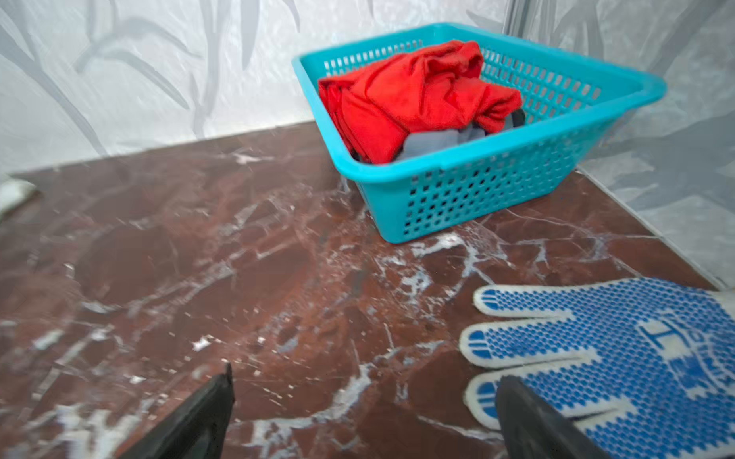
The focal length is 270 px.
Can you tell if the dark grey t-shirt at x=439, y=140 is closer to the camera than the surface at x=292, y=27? Yes.
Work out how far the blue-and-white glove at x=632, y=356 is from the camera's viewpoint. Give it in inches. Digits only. 6.9
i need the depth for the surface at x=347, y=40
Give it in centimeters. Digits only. 47.3
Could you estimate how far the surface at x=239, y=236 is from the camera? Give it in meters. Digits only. 0.305
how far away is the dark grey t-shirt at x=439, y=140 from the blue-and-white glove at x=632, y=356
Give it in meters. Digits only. 0.192
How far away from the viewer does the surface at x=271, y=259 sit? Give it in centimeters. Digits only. 27.6
